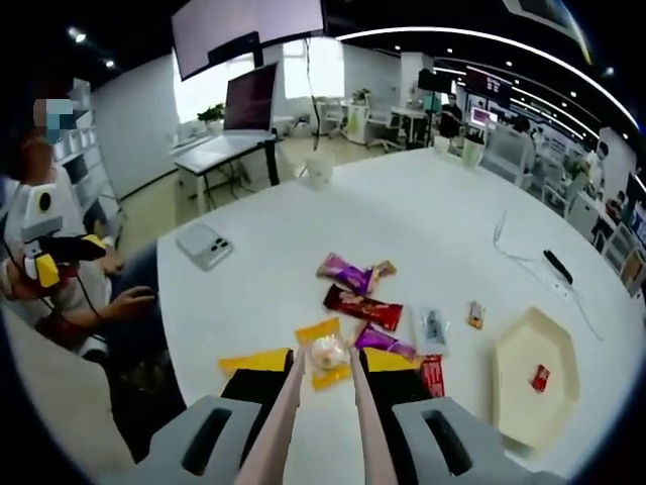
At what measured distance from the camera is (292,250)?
34.8cm

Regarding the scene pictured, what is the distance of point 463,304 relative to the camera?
0.253 meters

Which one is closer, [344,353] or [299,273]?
[344,353]

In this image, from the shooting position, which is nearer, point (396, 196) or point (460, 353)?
point (460, 353)

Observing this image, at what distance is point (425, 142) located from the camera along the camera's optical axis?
3262 mm

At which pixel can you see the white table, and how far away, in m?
(424, 232), 0.373 m

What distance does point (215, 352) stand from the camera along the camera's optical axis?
8.42 inches

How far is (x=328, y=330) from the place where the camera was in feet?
0.735

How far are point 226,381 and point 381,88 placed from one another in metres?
6.311

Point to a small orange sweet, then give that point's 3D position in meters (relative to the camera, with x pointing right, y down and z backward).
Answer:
(475,314), at (0.204, 0.088, -0.231)

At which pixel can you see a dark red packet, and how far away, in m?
(362, 306), 0.250 m

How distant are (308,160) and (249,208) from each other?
0.175 meters

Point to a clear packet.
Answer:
(432, 326)

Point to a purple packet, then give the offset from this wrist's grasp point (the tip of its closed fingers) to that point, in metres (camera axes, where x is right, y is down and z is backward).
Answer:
(349, 273), offset (0.019, -0.025, -0.153)

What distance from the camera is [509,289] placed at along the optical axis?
26.1cm

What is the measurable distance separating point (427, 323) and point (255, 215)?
37.5 centimetres

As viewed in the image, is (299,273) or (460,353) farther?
(299,273)

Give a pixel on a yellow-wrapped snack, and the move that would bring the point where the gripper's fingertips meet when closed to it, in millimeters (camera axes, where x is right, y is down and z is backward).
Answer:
[327, 353], offset (-11, 50, -74)

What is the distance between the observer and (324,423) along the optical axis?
0.521ft

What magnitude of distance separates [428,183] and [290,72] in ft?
15.525

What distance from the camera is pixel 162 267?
1.055ft

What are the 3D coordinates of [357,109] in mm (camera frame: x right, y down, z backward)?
(540, -2452, -3120)

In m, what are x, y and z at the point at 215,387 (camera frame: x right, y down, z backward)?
(-0.125, 0.154, -0.180)
